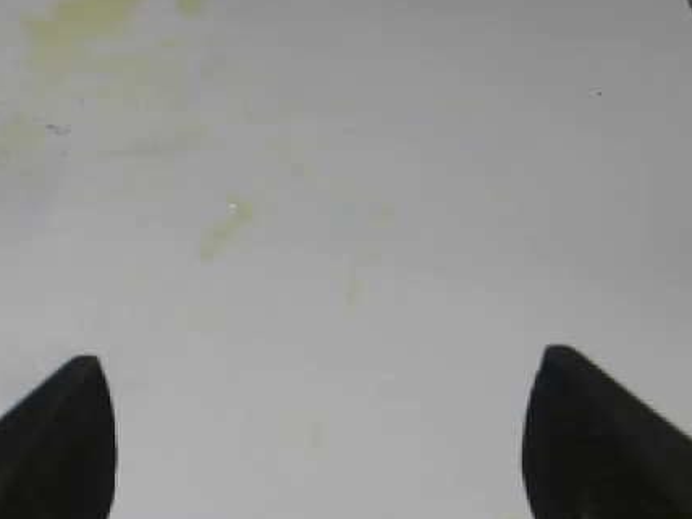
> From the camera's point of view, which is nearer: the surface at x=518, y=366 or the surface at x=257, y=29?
the surface at x=518, y=366
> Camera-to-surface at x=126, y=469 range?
31.9 centimetres
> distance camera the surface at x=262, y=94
46.4 centimetres
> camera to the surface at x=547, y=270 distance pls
40.2 centimetres
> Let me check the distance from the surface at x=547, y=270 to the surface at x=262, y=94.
19.2 centimetres
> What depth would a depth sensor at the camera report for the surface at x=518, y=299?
38.9 centimetres
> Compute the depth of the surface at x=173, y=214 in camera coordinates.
40.1 centimetres
